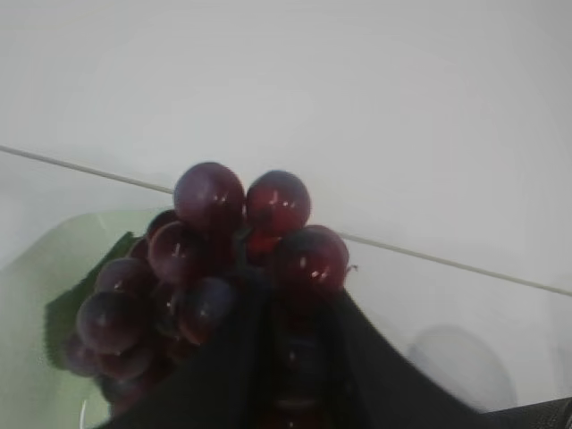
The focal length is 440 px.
Depth estimate for the plate at (45, 278), please.
[A] 0.36 metres
[B] 0.23 metres
[C] 0.09 metres
[D] 0.14 metres
Answer: B
distance camera the point at (463, 238)
[A] 0.19 metres
[B] 0.38 metres
Answer: B
Depth estimate for the point at (365, 103), please.
[A] 0.22 metres
[B] 0.44 metres
[C] 0.86 metres
Answer: B
Estimate how far from the lens the point at (323, 371) is.
[A] 0.16 metres
[B] 0.05 metres
[C] 0.11 metres
[D] 0.07 metres
Answer: C
Tell me the distance between the camera and the point at (193, 29).
[A] 0.43 metres
[B] 0.91 metres
Answer: A
